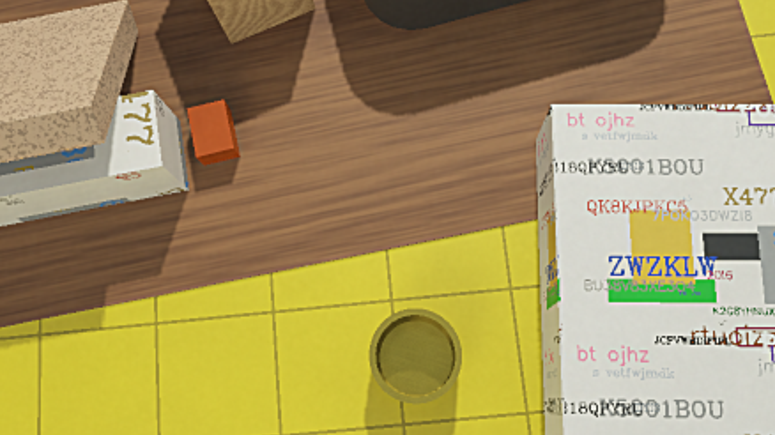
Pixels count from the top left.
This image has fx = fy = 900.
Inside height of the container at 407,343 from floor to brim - 2.6 centimetres
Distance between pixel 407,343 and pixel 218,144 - 13.8 centimetres
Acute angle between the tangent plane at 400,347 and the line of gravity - 90 degrees
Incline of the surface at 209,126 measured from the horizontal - 0 degrees
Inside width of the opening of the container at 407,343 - 3.7 centimetres
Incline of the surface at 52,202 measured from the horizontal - 90 degrees
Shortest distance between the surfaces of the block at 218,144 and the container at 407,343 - 11.6 centimetres
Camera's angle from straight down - 11 degrees
